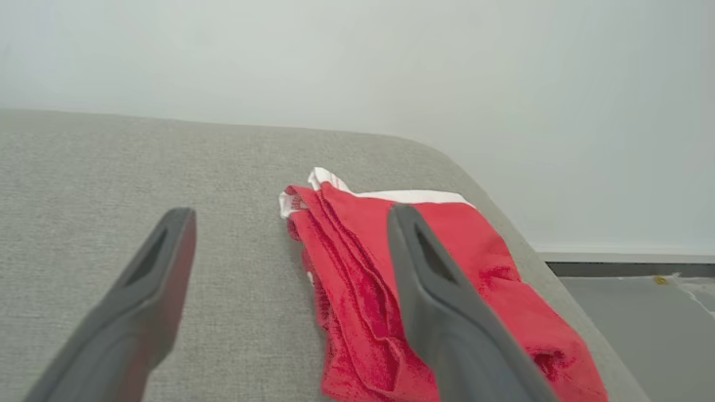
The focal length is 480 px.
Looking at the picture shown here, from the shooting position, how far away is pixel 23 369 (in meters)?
0.194

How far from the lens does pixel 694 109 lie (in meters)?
0.752

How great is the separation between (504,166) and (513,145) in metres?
0.034

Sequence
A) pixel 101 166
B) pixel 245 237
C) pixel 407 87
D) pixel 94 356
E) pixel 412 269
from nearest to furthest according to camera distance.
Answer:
pixel 94 356
pixel 412 269
pixel 245 237
pixel 101 166
pixel 407 87

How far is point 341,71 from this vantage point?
0.599 m

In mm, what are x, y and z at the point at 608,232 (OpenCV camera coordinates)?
(428, 54, 856)

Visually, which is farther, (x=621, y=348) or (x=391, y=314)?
(x=621, y=348)

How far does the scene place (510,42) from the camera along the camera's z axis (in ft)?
2.063

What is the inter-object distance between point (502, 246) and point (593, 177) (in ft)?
1.742

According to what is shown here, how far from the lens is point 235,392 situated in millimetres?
215

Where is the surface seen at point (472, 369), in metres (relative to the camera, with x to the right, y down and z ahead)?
(0.017, 0.025, 0.073)

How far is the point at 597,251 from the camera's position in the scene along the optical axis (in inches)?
34.52

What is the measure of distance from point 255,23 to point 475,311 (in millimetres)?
534

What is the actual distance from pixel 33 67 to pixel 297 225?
450 mm

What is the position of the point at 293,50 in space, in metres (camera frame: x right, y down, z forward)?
(-0.078, -0.184, 0.571)

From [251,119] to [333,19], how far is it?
0.160 m

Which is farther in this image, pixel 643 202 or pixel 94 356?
pixel 643 202

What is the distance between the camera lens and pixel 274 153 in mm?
406

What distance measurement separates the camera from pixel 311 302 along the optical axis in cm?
27.0

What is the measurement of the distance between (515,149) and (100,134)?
56.3 centimetres

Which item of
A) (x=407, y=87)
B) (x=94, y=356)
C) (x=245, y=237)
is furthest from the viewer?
(x=407, y=87)

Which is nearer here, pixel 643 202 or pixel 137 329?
pixel 137 329

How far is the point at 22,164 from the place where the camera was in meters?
0.310
